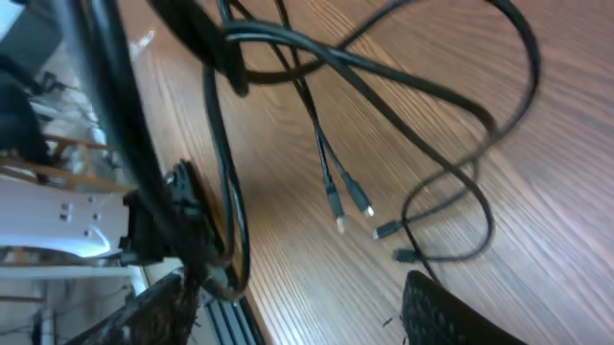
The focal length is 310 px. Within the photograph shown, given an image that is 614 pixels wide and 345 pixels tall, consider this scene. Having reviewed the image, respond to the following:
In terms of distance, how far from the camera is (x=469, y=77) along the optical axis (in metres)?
0.371

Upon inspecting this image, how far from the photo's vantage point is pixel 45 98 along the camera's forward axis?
3.027 meters

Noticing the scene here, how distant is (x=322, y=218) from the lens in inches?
16.40

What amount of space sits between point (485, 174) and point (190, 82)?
1.838 feet

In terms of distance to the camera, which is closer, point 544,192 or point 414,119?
point 544,192

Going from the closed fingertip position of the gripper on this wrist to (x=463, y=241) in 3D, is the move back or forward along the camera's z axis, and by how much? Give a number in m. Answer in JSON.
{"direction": "forward", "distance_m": 0.235}

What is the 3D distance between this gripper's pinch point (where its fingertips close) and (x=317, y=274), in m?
0.321

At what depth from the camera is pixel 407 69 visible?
1.355 feet

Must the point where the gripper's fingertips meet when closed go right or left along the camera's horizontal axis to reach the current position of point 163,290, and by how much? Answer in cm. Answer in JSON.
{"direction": "left", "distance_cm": 3.3}

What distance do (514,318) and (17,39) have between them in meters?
4.322

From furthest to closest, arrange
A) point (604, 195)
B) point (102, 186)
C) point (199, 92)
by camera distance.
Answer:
point (102, 186)
point (199, 92)
point (604, 195)

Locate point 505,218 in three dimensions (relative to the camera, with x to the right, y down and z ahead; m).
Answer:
(0.207, 0.049, 0.318)

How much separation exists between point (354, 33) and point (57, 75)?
3805mm

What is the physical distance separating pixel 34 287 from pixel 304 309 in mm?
2803

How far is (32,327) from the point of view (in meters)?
2.228

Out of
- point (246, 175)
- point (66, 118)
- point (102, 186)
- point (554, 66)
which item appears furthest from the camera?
point (66, 118)

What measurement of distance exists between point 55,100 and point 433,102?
3662 millimetres

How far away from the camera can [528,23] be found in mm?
355

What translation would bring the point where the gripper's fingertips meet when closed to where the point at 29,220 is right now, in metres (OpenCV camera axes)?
(-0.242, 0.009, 0.177)

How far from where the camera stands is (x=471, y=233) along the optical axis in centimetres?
32.9

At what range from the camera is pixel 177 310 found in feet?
0.249

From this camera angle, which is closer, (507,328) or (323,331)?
(507,328)

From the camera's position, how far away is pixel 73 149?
2.055 meters

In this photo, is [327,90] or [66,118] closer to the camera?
[327,90]

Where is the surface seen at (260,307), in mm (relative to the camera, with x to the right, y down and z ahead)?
(-60, 188, 428)

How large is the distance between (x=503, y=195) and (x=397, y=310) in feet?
0.553

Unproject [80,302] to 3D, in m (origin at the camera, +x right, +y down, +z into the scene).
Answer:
(-1.478, 0.867, 2.029)
